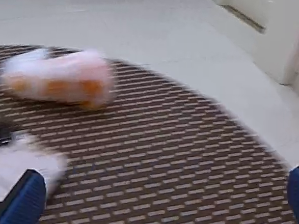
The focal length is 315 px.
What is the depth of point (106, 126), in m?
0.285
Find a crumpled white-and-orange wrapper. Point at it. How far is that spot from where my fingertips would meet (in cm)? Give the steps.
Where the fingertips would meet: at (164, 167), depth ≈ 13.1 cm
Crumpled white-and-orange wrapper: at (56, 83), depth ≈ 27.1 cm
Forward = object depth - fingertip depth = 27.1 - 13.1 = 14.0 cm
Right of the fingertips ≈ -9.8 cm
Down from the fingertips ≈ -3.6 cm
Distance = sqrt(forward^2 + right^2 + down^2) = sqrt(14.0^2 + (-9.8)^2 + (-3.6)^2) = 17.5 cm
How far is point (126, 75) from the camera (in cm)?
35.3
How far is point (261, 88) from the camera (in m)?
1.815
